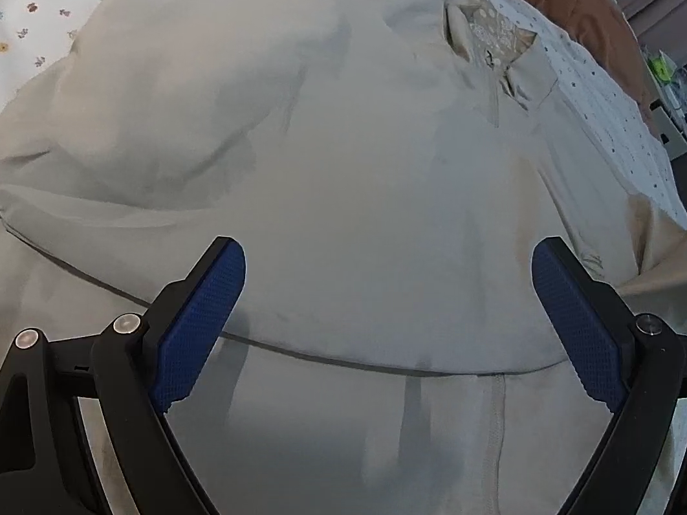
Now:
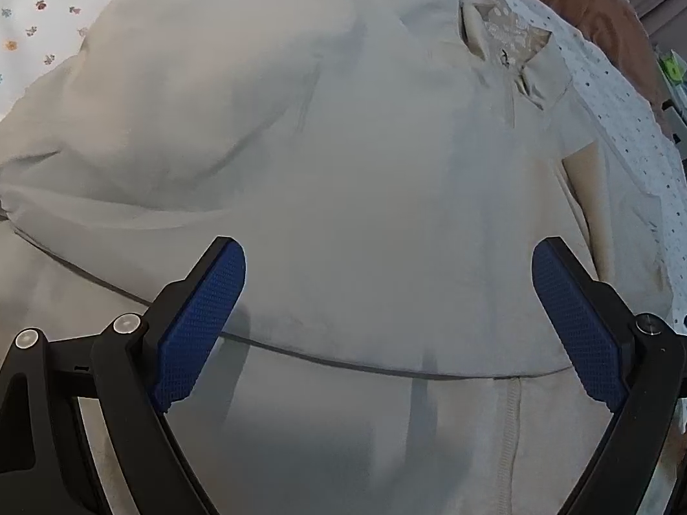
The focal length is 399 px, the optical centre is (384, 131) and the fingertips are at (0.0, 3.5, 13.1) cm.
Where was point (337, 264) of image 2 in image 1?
[325, 262]
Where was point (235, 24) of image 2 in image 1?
[221, 26]
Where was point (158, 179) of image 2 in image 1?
[147, 178]
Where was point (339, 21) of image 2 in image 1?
[324, 22]
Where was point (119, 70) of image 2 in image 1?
[108, 72]
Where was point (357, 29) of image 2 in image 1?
[342, 30]
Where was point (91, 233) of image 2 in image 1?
[82, 232]
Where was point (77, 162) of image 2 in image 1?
[67, 161]
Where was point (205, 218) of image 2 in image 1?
[194, 216]
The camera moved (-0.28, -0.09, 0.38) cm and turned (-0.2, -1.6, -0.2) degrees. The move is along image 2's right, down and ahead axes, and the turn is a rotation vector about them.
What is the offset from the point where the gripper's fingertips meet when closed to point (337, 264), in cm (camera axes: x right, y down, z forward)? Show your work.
Same point in image 1: (325, 262)
Lens distortion: small
Corrected for the turn = (325, 262) rotated by (0.2, 1.6, 0.2) degrees = (336, 260)
Parallax in y = 260 - 264 = -4 px, too small to triangulate
Depth ≈ 19.1 cm
Right of the camera ≈ -2.3 cm
Down from the camera ≈ 6.7 cm
From the fingertips = (right, down, depth) - fingertips = (-2.3, 6.7, 19.1) - (0.0, 3.5, 13.1) = (-2.3, 3.2, 6.0) cm
Would the fingertips close on that exact spot? no
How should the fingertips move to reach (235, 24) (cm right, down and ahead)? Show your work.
Same point in image 1: (221, 26)
Lens distortion: too large to triangulate
Depth ≈ 22.0 cm
Right of the camera ≈ -8.9 cm
Down from the camera ≈ -6.4 cm
From the fingertips = (right, down, depth) - fingertips = (-8.9, -6.4, 22.0) - (0.0, 3.5, 13.1) = (-8.9, -9.9, 8.9) cm
Would the fingertips close on that exact spot? no
